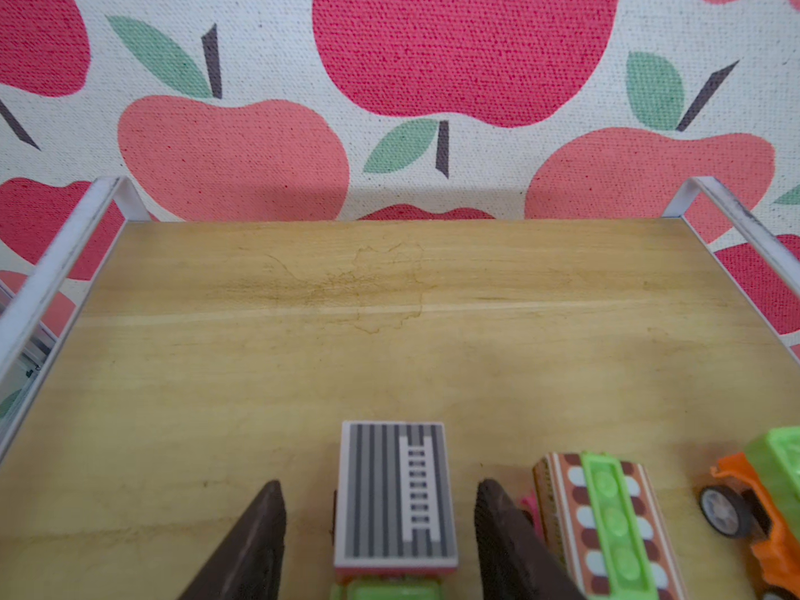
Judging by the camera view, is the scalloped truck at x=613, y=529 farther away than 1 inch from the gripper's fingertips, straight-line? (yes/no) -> yes
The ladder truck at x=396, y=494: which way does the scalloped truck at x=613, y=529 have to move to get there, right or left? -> left
